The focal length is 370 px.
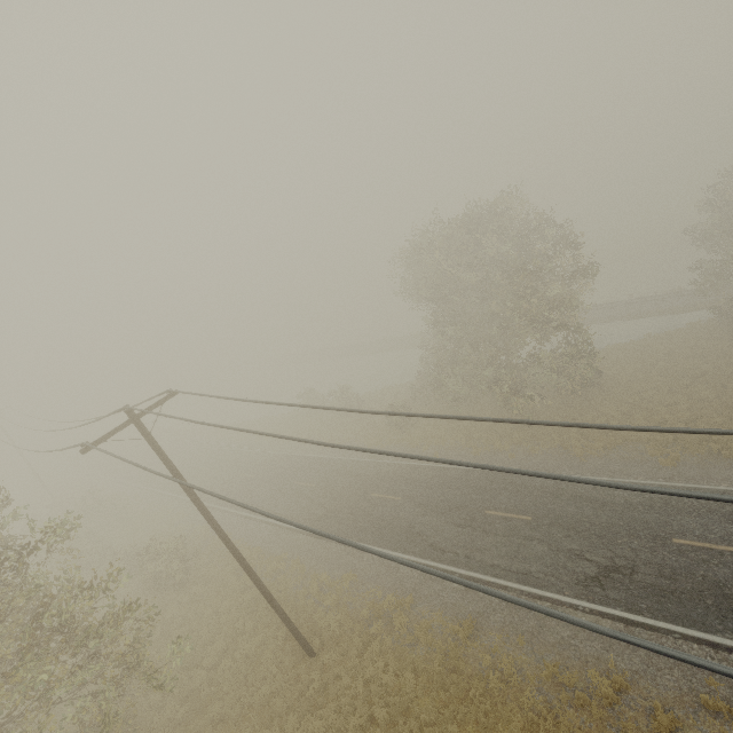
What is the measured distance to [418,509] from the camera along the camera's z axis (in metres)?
20.6

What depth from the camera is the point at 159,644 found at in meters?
17.9

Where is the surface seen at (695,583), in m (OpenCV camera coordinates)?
(11.29, 7.44, 12.56)

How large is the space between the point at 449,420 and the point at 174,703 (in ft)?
73.7

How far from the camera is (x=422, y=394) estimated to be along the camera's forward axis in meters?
33.5

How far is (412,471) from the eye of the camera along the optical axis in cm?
2436

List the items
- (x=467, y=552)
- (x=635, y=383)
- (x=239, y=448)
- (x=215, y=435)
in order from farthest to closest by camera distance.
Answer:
(x=215, y=435)
(x=239, y=448)
(x=635, y=383)
(x=467, y=552)

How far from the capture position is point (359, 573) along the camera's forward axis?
1806 centimetres

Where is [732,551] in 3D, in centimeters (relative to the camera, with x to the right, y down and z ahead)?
(1310, 662, 1312)

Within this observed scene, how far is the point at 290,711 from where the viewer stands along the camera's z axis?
1322cm

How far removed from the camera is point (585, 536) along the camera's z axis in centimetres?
1558

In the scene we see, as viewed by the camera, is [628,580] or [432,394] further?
[432,394]

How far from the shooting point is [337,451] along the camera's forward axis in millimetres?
31047

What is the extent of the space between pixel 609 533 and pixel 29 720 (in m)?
19.6

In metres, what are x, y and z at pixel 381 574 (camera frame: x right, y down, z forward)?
(0.74, 9.95, 17.55)

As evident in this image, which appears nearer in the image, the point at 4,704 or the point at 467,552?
the point at 4,704

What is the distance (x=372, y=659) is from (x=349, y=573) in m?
4.05

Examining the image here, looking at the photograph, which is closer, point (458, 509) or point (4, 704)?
point (4, 704)

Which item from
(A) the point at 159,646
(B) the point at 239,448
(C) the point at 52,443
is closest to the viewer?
(A) the point at 159,646

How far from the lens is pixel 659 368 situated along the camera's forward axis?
26.5 m
